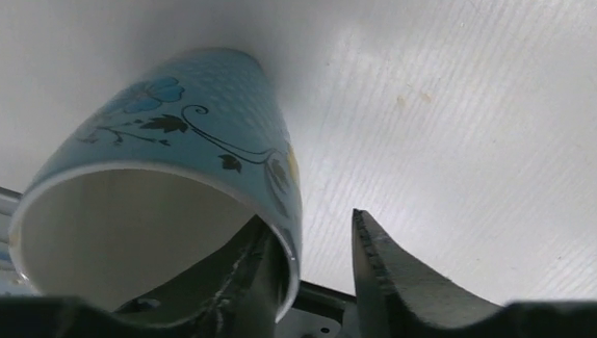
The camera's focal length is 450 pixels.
- What is the distance between the camera and the surface at (387, 129)?
A. 0.215 m
B. 0.446 m
- A.
- The surface at (260, 159) or the surface at (44, 110), which one's closer?
A. the surface at (44, 110)
B. the surface at (260, 159)
- B.
- Is the gap between the camera and the surface at (371, 333) smaller than 0.04 m?
A. Yes
B. No
- B.
- Find the depth of the surface at (263, 173).
A. 0.127 m
B. 0.285 m
C. 0.426 m
D. 0.190 m
- A.
- Please report the distance between the lens and the surface at (62, 75).
A. 0.157 m
B. 0.225 m
- B.
